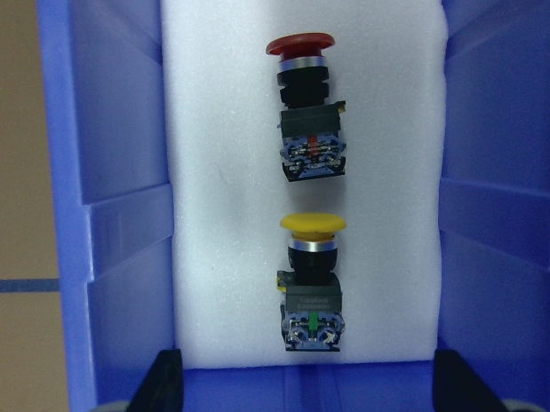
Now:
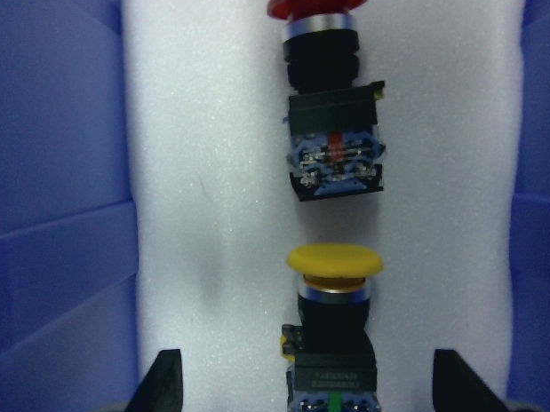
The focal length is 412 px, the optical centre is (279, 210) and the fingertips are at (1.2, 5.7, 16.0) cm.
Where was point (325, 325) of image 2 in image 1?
[306, 266]
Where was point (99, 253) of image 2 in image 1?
[149, 219]
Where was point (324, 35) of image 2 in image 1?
[305, 70]
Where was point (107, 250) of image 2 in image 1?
[154, 218]
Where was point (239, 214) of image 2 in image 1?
[246, 192]
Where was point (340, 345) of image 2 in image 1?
[317, 280]
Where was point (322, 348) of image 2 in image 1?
[304, 282]
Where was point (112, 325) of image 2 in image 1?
[157, 271]
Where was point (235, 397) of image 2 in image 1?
[244, 324]
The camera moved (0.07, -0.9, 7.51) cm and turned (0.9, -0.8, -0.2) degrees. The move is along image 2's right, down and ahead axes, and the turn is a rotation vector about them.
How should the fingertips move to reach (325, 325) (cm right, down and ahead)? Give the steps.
Same point in image 1: (306, 266)
Lens distortion: small
Corrected for the turn = (306, 266) rotated by (-0.9, 0.8, 0.2) degrees = (312, 273)
Shift in y = 273 - 325 = -52 px
Pixels from centre = 273 - 210 = 63 px
Depth = (focal length × move down - pixels from centre × move ahead) / shift = (412 × (-0.9) - 63 × 7.51) / (-52) = (-370.8 - 473.13) / (-52) = -843.93 / (-52) = 16.2 cm
Right of the camera = (x - centre x) × depth / focal length = (325 - 279) × 16.2 / 412 = 1.8 cm
Down from the camera = (y - centre y) × depth / focal length = (325 - 210) × 16.2 / 412 = 4.5 cm
From the fingertips = (right, down, depth) - fingertips = (1.8, 4.5, 16.2) - (1.2, 5.7, 16.0) = (0.6, -1.2, 0.2) cm
Would the fingertips close on that exact spot? maybe
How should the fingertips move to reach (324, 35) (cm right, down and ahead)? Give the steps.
Same point in image 1: (305, 70)
Lens distortion: small
Corrected for the turn = (305, 70) rotated by (-0.9, 0.8, 0.2) degrees = (311, 77)
Shift in y = 77 - 35 = 42 px
Pixels from centre = 77 - 210 = -133 px
Depth = (focal length × move down - pixels from centre × move ahead) / shift = (412 × (-0.9) - (-133) × 7.51) / 42 = (-370.8 - (-998.83)) / 42 = 628.03 / 42 = 15.0 cm
Right of the camera = (x - centre x) × depth / focal length = (324 - 279) × 15.0 / 412 = 1.6 cm
Down from the camera = (y - centre y) × depth / focal length = (35 - 210) × 15.0 / 412 = -6.4 cm
From the fingertips = (right, down, depth) - fingertips = (1.6, -6.4, 15.0) - (1.2, 5.7, 16.0) = (0.4, -12.1, -1.0) cm
Would the fingertips close on that exact spot? no
